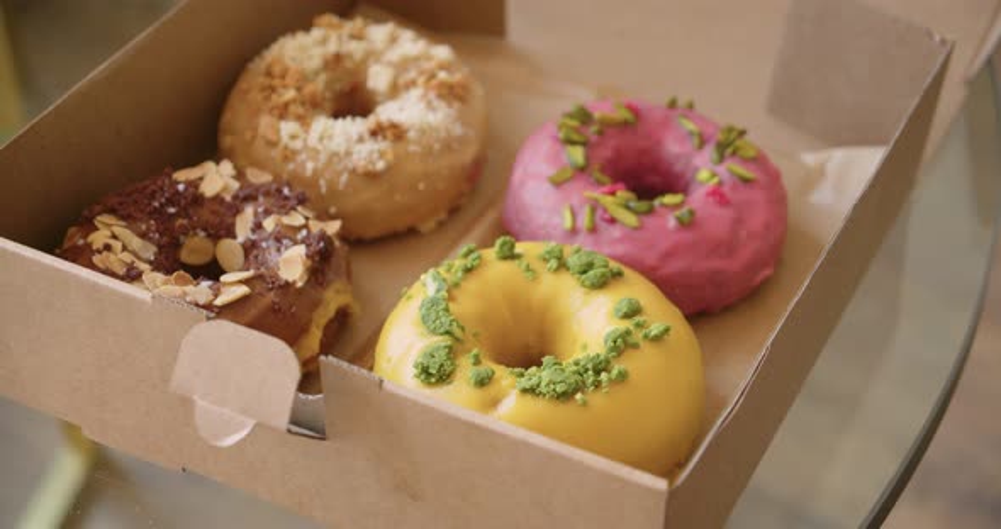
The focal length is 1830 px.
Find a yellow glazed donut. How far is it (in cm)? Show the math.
Location: (552, 350)
Edges: (399, 302), (701, 397)
Size in the image = √((701 − 399)² + (397 − 302)²) = 317 px
True size ≈ 9.2 cm
Depth = focal length × true size / size in the image = 1830 × 9.2 / 317 = 53.1 cm
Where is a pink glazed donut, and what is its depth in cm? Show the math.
Location: (654, 197)
Edges: (518, 153), (782, 238)
Size in the image = √((782 − 518)² + (238 − 153)²) = 277 px
True size ≈ 9.1 cm
Depth = focal length × true size / size in the image = 1830 × 9.1 / 277 = 60.1 cm
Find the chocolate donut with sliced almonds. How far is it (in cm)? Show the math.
Location: (226, 251)
Edges: (87, 211), (348, 289)
Size in the image = √((348 − 87)² + (289 − 211)²) = 272 px
True size ≈ 8.5 cm
Depth = focal length × true size / size in the image = 1830 × 8.5 / 272 = 57.2 cm
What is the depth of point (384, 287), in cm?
61.5
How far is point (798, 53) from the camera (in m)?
0.652
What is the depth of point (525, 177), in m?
0.613
